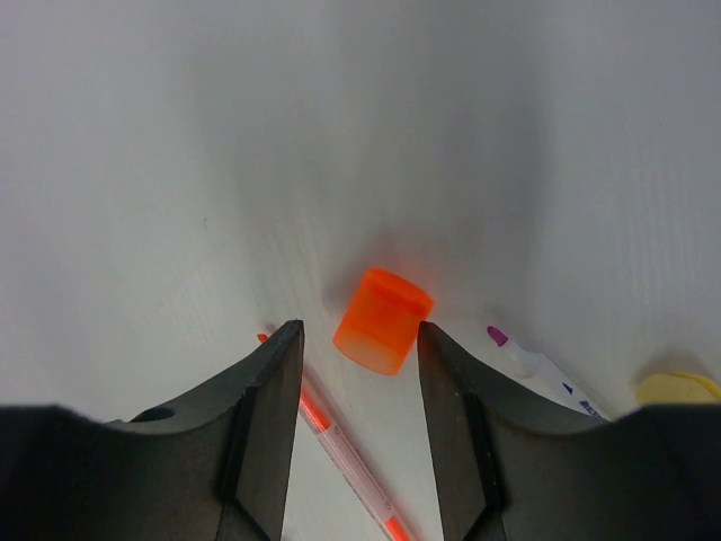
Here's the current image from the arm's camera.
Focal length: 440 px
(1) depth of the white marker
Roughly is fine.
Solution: 6 in
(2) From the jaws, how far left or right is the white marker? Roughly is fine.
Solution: Right by 2 in
